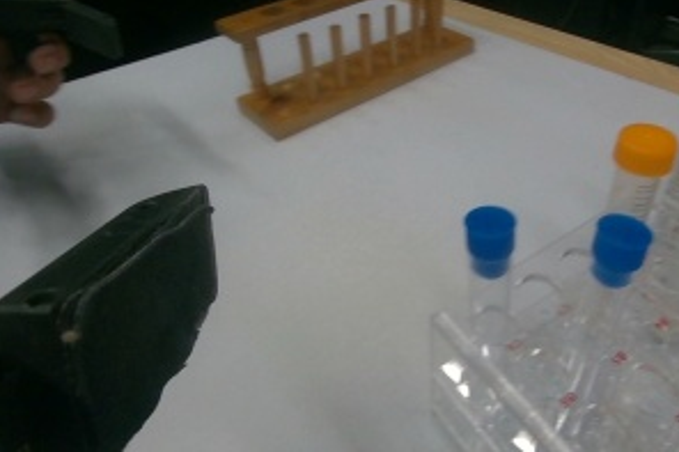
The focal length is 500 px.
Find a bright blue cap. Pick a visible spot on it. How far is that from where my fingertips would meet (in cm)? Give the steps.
Where the fingertips would meet: at (444, 205), depth ≈ 11.2 cm
Bright blue cap: at (622, 235), depth ≈ 14.8 cm
Ahead = object depth - fingertip depth = 14.8 - 11.2 = 3.6 cm
Right of the fingertips ≈ 5.6 cm
Down from the fingertips ≈ 1.1 cm
Total distance = sqrt(ahead^2 + right^2 + down^2) = sqrt(3.6^2 + 5.6^2 + 1.1^2) = 6.7 cm
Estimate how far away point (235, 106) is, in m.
0.457
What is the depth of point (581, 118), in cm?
41.9
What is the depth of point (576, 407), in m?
0.156
